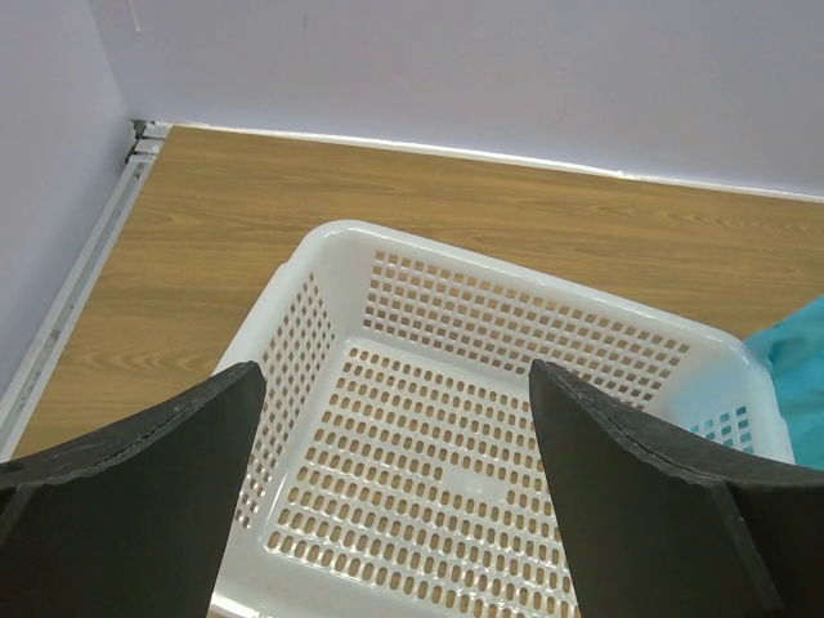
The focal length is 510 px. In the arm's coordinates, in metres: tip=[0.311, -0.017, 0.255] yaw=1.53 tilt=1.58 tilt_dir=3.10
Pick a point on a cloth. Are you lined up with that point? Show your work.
Cloth: at (788, 348)
Where the gripper would land if lowered straight down: (359, 571)
Error right in the picture ≈ 0.285 m
Error up in the picture ≈ 0.121 m
Picture right, in the arm's axes = (cos(yaw), sin(yaw)) = (cos(1.53), sin(1.53)) = (0.041, 0.999)
Picture up, in the arm's axes = (-sin(yaw), cos(yaw)) = (-0.999, 0.041)
Move = error right · picture right + error up · picture up = 0.285 · (0.041, 0.999) + 0.121 · (-0.999, 0.041) = (-0.109, 0.290) m
New position = tip + move = (0.311, -0.017) + (-0.109, 0.290) = (0.202, 0.273) m
Length of the move = √((-0.109)² + 0.290²) = 0.310 m
Lined up (within 0.02 m)? 0.310 ≥ 0.02, so no
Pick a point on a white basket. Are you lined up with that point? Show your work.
White basket: at (395, 498)
Where the gripper would land if lowered straight down: (359, 571)
Error right in the picture ≈ 0.023 m
Error up in the picture ≈ 0.049 m
Picture right, in the arm's axes = (cos(yaw), sin(yaw)) = (cos(1.53), sin(1.53)) = (0.041, 0.999)
Picture up, in the arm's axes = (-sin(yaw), cos(yaw)) = (-0.999, 0.041)
Move = error right · picture right + error up · picture up = 0.023 · (0.041, 0.999) + 0.049 · (-0.999, 0.041) = (-0.048, 0.025) m
New position = tip + move = (0.311, -0.017) + (-0.048, 0.025) = (0.263, 0.008) m
Length of the move = √((-0.048)² + 0.025²) = 0.054 m
Lined up (within 0.02 m)? 0.054 ≥ 0.02, so no
